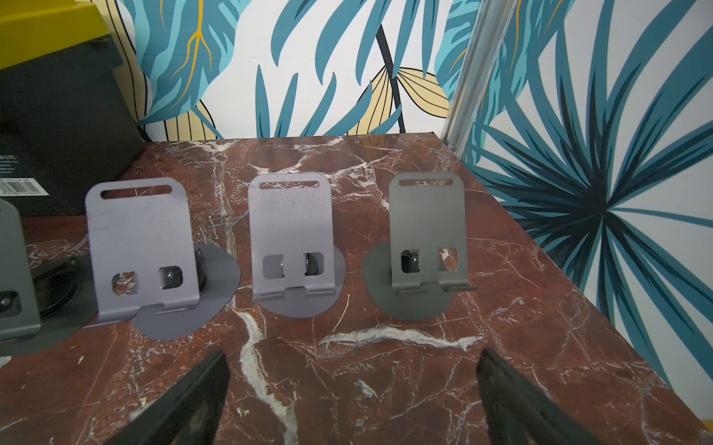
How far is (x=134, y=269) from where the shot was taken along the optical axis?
0.163 metres

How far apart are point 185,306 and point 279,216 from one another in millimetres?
84

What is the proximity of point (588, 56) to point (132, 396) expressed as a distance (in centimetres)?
49.0

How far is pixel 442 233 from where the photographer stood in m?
0.188

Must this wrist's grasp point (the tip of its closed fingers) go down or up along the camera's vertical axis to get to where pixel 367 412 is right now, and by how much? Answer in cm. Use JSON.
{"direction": "down", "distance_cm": 6.8}

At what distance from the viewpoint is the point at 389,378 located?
0.589 feet

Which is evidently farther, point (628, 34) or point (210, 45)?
point (210, 45)

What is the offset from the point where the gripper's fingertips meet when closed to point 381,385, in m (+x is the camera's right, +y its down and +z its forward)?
(0.022, 0.059, 0.081)

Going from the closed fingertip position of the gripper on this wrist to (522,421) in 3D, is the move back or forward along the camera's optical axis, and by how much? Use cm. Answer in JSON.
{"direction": "back", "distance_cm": 2.3}

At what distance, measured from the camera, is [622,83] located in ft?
0.784

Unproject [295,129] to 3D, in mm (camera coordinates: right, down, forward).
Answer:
(-96, -147, 438)

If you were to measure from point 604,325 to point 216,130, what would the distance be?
0.535m

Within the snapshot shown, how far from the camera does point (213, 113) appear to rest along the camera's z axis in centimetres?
40.0

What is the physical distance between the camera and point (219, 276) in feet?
0.746

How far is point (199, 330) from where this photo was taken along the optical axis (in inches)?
7.63

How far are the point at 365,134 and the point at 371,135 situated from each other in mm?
24

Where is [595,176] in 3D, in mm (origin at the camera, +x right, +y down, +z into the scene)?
(263, -43, 268)

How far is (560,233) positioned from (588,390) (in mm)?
186

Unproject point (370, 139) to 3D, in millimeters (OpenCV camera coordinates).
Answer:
(34, -128, 434)

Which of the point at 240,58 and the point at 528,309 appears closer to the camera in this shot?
the point at 528,309

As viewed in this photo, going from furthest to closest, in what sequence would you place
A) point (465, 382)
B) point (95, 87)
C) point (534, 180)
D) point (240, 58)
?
point (240, 58) > point (534, 180) > point (95, 87) > point (465, 382)

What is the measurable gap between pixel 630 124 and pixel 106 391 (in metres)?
0.469

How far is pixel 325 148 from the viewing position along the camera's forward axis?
0.402 meters

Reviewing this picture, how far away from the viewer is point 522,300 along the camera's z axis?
0.758ft

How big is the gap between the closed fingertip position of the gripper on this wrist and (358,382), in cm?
10.0

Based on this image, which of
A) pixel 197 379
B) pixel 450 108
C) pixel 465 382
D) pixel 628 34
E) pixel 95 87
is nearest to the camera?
pixel 197 379

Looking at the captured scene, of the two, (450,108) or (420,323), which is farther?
(450,108)
